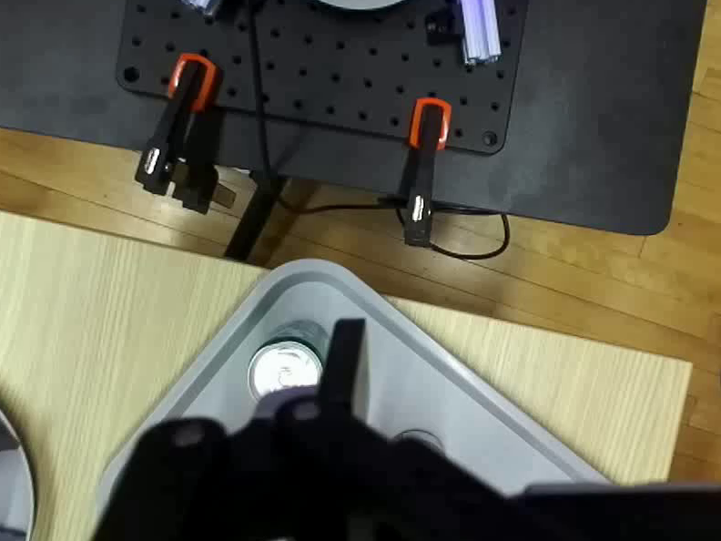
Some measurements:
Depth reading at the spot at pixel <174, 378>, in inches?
23.3in

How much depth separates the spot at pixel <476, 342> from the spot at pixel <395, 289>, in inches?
28.1in

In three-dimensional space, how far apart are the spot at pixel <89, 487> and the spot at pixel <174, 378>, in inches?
4.6in

